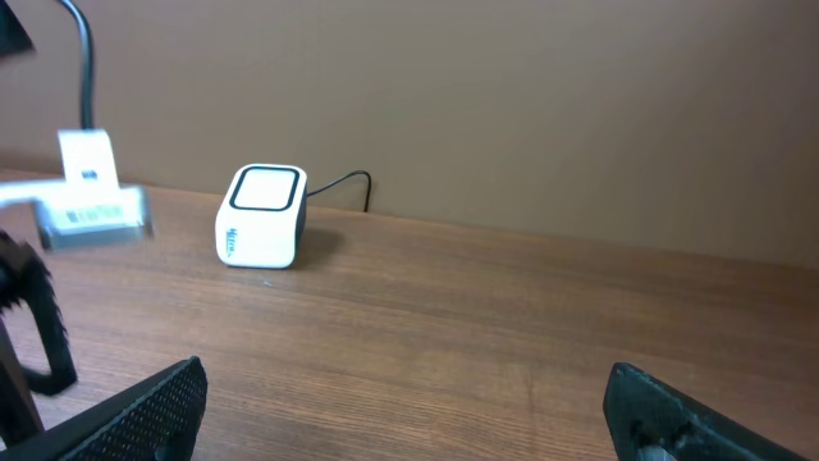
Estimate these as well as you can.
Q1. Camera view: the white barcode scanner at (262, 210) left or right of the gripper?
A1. Left

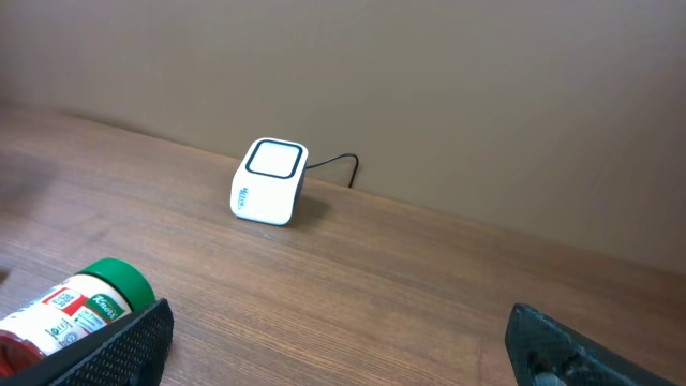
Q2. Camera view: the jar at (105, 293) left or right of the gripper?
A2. Left

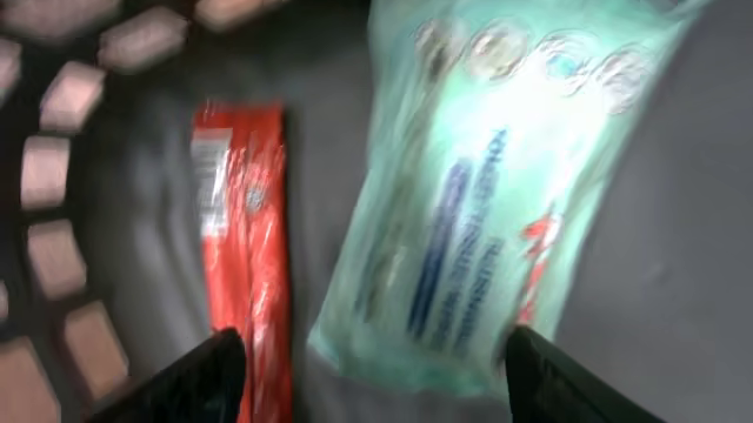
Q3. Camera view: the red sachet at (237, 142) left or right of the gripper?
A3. Left

